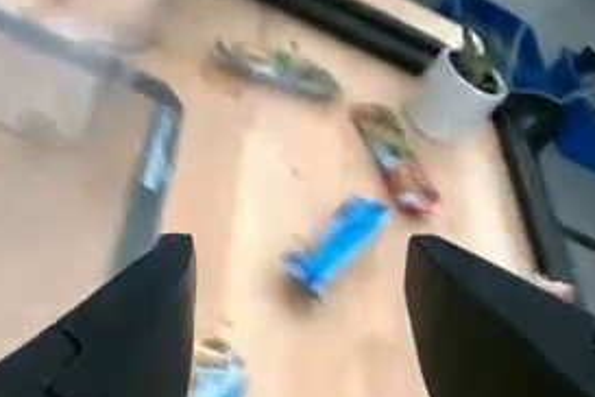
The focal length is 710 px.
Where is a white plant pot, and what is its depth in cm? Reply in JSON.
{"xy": [452, 107], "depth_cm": 69.9}
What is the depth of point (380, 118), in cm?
67.5
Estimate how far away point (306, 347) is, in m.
0.467
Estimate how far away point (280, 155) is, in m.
0.597
